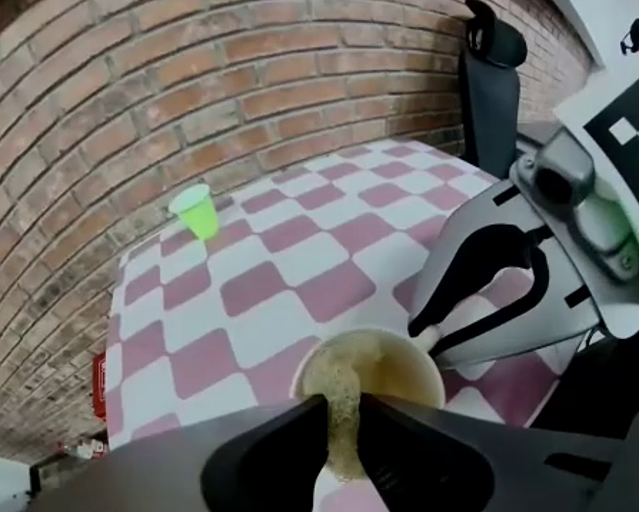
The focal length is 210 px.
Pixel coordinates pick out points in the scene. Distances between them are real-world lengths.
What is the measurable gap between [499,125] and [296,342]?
803 mm

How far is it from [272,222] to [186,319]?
0.204 meters

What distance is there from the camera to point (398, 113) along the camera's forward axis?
54.7 cm

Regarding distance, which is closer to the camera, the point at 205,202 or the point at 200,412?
the point at 200,412

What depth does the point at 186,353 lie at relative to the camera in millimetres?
230

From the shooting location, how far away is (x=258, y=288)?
28.0 centimetres

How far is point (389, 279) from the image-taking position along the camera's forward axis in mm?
256

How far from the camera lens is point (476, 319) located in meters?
0.197

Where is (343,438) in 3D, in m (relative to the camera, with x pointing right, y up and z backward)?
(0.010, -0.090, -0.085)

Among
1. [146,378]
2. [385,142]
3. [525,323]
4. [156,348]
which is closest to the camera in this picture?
[525,323]

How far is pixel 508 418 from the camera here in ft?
0.396

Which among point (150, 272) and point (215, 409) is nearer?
point (215, 409)

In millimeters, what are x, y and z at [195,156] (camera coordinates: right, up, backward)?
(-252, 207, -409)

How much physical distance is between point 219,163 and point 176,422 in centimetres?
46.1

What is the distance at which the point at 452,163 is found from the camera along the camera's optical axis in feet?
1.483

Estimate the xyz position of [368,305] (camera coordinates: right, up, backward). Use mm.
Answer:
(55, -55, -236)

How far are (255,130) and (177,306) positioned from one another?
0.373m

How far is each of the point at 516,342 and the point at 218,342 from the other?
0.911ft

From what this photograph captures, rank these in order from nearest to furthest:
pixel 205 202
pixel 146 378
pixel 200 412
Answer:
1. pixel 200 412
2. pixel 146 378
3. pixel 205 202

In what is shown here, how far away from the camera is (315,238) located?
1.080 feet

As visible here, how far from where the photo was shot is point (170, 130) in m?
0.359

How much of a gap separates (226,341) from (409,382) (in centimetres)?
20.5

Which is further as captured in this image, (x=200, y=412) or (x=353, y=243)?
(x=353, y=243)
